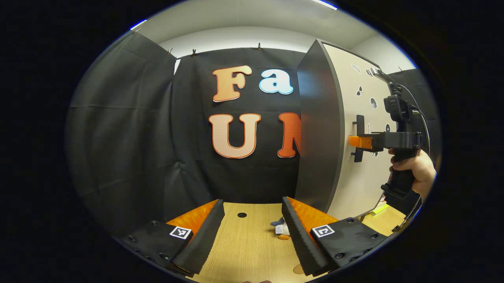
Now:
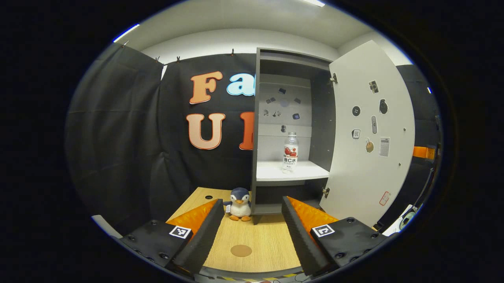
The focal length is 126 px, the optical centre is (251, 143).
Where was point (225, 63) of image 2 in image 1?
[253, 57]
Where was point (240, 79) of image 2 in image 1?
[273, 75]
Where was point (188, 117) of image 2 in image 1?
[211, 118]
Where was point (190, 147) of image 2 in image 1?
[214, 155]
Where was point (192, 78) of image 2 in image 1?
[214, 72]
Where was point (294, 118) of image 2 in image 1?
hidden
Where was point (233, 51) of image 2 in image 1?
[259, 45]
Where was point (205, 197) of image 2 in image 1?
[238, 215]
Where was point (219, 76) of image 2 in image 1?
[248, 71]
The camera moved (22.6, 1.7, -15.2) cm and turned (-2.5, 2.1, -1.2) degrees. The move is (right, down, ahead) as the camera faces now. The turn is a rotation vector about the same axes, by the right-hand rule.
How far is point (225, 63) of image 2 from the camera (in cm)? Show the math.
Same point in image 1: (253, 57)
Lens distortion: too large to triangulate
Estimated depth ≈ 86.9 cm
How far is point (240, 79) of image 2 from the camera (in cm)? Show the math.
Same point in image 1: (273, 75)
Lens distortion: too large to triangulate
Estimated depth ≈ 89.5 cm
